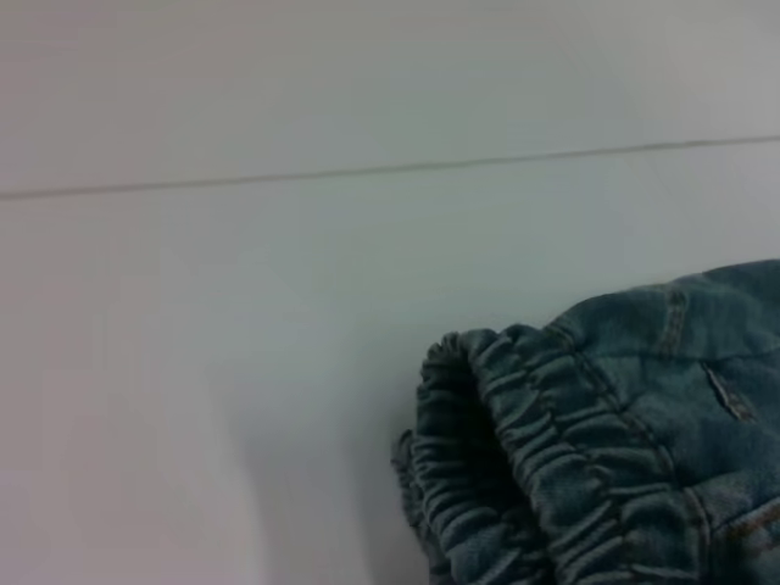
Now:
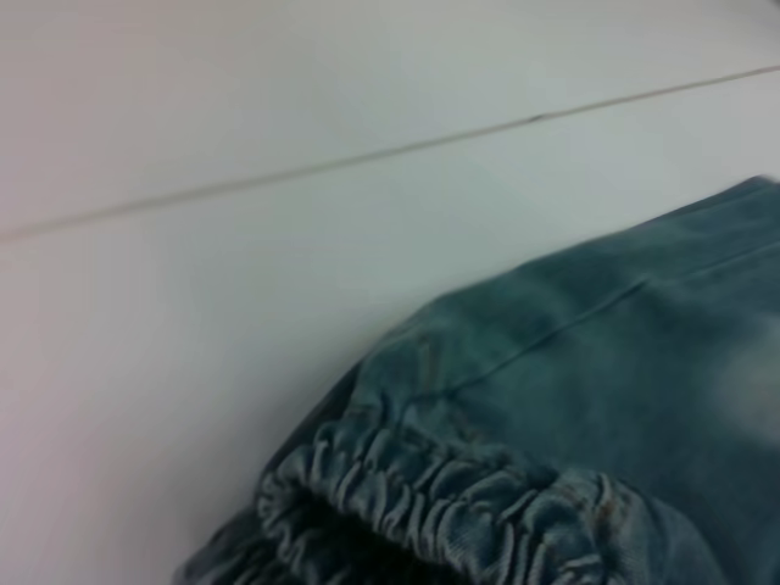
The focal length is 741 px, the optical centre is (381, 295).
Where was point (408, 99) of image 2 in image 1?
[693, 79]
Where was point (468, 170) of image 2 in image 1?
[761, 147]
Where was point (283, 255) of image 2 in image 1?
[560, 193]
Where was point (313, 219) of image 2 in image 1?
[592, 167]
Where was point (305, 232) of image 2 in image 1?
[583, 176]
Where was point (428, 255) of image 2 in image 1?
[717, 216]
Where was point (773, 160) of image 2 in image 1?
out of view
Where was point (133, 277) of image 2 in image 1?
[415, 189]
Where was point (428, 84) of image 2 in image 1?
[714, 69]
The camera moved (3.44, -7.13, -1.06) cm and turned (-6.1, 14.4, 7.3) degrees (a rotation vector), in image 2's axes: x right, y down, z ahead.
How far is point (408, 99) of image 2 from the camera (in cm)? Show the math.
Same point in image 1: (693, 79)
Lens distortion: small
Corrected for the turn = (693, 79) rotated by (6.1, -14.4, -7.3) degrees = (466, -18)
Disparity in y = -18 - 99 = -117 px
Pixels from centre = -18 - 295 = -313 px
Depth = (focal length * move down - pixels from centre * move ahead) / disparity = (741 * (-7.13) - (-313) * (-1.06)) / (-117) = (-5283.33 - 331.78) / (-117) = -5615.11 / (-117) = 48.0 cm
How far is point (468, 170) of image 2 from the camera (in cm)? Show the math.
Same point in image 1: (761, 147)
Lens distortion: small
Corrected for the turn = (761, 147) rotated by (6.1, -14.4, -7.3) degrees = (532, 46)
Disparity in y = 46 - 170 = -124 px
Pixels from centre = 46 - 295 = -249 px
Depth = (focal length * move down - pixels from centre * move ahead) / disparity = (741 * (-7.13) - (-249) * (-1.06)) / (-124) = (-5283.33 - 263.94) / (-124) = -5547.27 / (-124) = 44.7 cm
